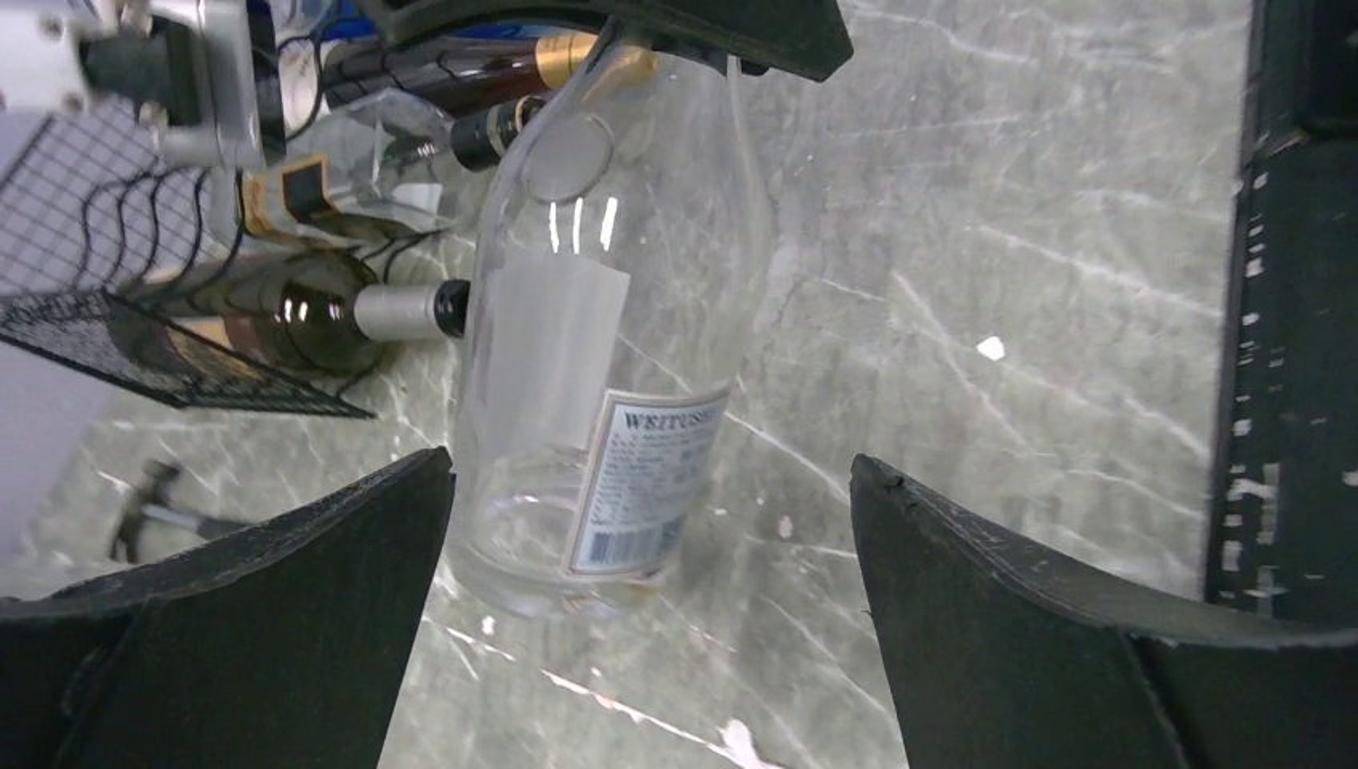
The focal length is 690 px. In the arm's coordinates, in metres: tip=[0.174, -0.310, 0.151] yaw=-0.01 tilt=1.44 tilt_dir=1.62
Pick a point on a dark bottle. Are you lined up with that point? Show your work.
Dark bottle: at (298, 311)
Going straight down, the gripper lands at: (815, 607)
Error right in the image ≈ -0.242 m
Error up in the image ≈ 0.157 m
Image right, in the arm's axes = (cos(yaw), sin(yaw)) = (cos(-0.01), sin(-0.01)) = (1.000, -0.010)
Image up, in the arm's axes = (-sin(yaw), cos(yaw)) = (0.010, 1.000)
Move = error right * image right + error up * image up = -0.242 * (1.000, -0.010) + 0.157 * (0.010, 1.000) = (-0.240, 0.159) m
Target = tip + move = (0.174, -0.310) + (-0.240, 0.159) = (-0.066, -0.151) m
Distance to move = sqrt((-0.240)^2 + 0.159^2) = 0.288 m
Lined up (within 0.02 m)? 0.288 >= 0.02, so no
